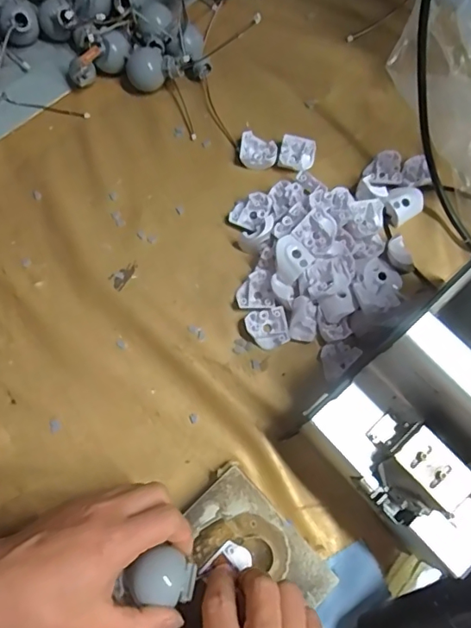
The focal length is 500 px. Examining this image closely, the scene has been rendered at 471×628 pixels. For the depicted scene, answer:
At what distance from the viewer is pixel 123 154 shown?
464 mm

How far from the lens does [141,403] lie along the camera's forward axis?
394 mm

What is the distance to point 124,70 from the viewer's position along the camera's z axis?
480 millimetres

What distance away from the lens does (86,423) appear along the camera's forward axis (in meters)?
0.39

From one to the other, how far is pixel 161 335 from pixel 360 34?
380mm

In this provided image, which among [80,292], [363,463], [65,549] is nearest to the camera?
[65,549]

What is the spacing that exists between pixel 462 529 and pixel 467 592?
0.04 meters

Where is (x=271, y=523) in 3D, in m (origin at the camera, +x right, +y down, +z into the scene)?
(0.025, 0.146, 0.348)

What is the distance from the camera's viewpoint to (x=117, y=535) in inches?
10.93

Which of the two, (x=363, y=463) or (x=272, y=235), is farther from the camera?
(x=272, y=235)

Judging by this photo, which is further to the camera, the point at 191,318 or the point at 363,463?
the point at 191,318

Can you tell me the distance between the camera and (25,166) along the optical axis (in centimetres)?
45.7

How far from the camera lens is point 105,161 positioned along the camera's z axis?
46.3 centimetres

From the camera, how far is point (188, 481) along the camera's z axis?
37.7 centimetres

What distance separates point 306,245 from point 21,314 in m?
0.24

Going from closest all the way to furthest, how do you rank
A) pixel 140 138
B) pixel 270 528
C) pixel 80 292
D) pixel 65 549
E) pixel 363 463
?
pixel 65 549
pixel 363 463
pixel 270 528
pixel 80 292
pixel 140 138

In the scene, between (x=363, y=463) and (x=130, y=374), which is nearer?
(x=363, y=463)

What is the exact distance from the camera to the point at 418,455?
0.935 ft

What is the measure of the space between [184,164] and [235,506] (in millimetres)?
300

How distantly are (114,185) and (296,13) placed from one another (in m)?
0.28

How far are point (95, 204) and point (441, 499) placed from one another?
356mm

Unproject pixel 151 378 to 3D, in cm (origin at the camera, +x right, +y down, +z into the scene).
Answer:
(-6.7, 5.1, 39.9)

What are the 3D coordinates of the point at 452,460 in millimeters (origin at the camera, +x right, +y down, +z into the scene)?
(123, 83, 284)
